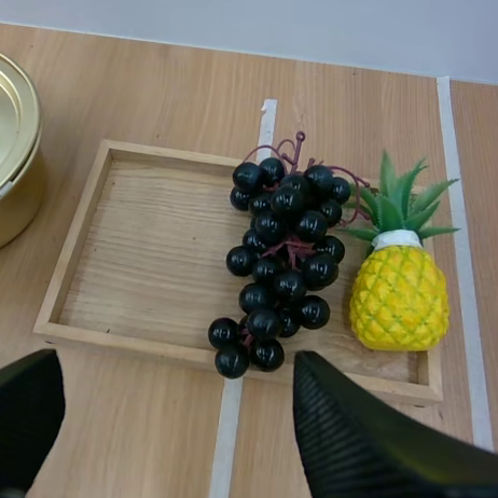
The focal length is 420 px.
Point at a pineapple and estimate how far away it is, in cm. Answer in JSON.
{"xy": [398, 305], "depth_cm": 23.9}
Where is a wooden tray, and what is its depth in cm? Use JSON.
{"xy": [141, 282], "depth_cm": 30.0}
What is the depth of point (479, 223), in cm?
33.6
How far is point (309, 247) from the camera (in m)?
0.266
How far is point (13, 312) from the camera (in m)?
0.297
